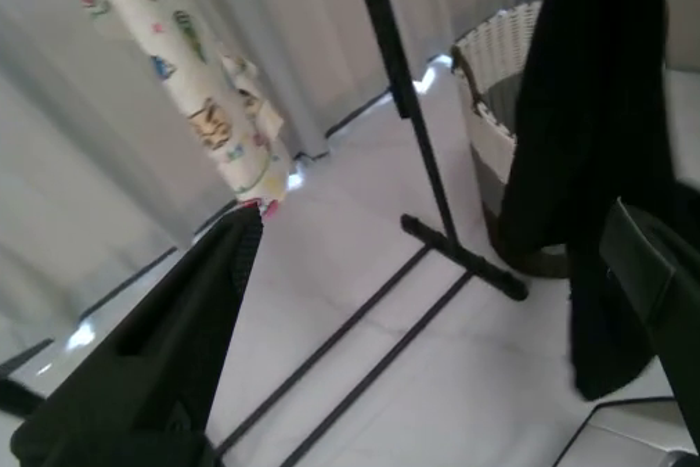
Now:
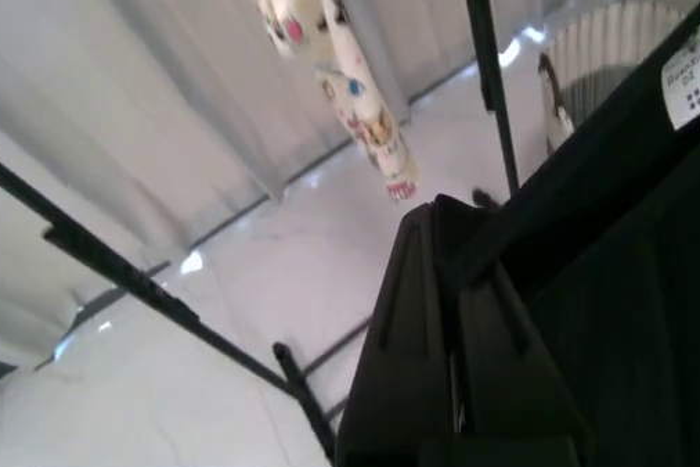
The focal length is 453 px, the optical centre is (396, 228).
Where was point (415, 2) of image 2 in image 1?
[321, 29]
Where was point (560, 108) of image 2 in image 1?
[480, 105]
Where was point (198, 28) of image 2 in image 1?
[67, 59]
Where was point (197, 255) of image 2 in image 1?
[87, 326]
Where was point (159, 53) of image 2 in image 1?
[18, 88]
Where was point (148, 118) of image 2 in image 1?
[10, 166]
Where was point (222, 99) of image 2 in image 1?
[106, 140]
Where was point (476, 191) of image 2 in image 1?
[404, 218]
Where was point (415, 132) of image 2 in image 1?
[334, 164]
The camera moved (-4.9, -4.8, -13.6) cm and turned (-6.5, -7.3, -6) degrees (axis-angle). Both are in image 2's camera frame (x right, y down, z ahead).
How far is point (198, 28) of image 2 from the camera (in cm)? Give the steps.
Match in image 1: (67, 59)
Lens distortion: small
Corrected for the turn = (67, 59) rotated by (6.5, 7.3, 6) degrees = (155, -17)
Shift in y = -17 - 28 = -45 px
Pixels from centre = -17 - 228 = -245 px
Depth = (focal length · move down - pixels from centre · move ahead) / shift = (453 · (-4.8) - (-245) · (-13.6)) / (-45) = (-2174.4 - 3332) / (-45) = -5506.4 / (-45) = 122.4 cm
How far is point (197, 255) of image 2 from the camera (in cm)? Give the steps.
Match in image 1: (87, 326)
Lens distortion: small
Corrected for the turn = (87, 326) rotated by (6.5, 7.3, 6) degrees = (163, 241)
Shift in x = 163 - 197 = -34 px
Pixels from centre = 163 - 396 = -233 px
Depth = (focal length · move right - pixels from centre · move ahead) / shift = (453 · (-4.9) - (-233) · (-13.6)) / (-34) = (-2219.7 - 3168.8) / (-34) = -5388.5 / (-34) = 158.5 cm
